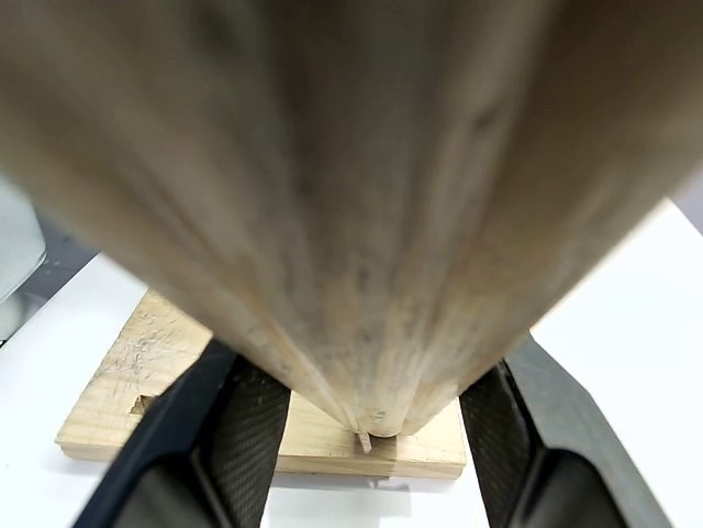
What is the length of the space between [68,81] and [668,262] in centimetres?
50.4

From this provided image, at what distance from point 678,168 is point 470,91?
0.02 metres

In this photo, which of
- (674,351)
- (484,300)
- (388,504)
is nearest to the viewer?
(484,300)

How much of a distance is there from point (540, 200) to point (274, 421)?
0.07 metres

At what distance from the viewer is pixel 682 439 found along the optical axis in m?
0.23

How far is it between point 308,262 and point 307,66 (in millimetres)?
24

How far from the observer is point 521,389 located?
6.0cm

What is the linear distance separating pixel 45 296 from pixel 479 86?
389 mm

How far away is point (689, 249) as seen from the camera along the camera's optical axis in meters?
0.39

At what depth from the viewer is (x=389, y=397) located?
78 mm

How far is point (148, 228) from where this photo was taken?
0.04 meters

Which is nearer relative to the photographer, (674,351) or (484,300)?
(484,300)

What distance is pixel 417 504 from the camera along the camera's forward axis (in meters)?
0.19

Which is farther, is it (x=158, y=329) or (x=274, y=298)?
(x=158, y=329)

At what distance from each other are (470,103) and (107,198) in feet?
0.14

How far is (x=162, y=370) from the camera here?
7.53 inches

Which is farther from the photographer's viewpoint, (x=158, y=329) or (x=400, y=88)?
(x=158, y=329)

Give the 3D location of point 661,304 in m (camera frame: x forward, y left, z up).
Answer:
(0.326, -0.294, -0.023)

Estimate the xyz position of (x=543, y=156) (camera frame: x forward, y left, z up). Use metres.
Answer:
(0.036, -0.019, 0.013)

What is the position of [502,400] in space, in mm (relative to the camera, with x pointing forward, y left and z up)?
(63, -26, -23)

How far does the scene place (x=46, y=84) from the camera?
0.103 ft

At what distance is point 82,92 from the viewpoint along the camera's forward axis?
0.03 metres

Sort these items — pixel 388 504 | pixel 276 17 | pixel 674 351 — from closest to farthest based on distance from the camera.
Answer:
pixel 276 17 < pixel 388 504 < pixel 674 351
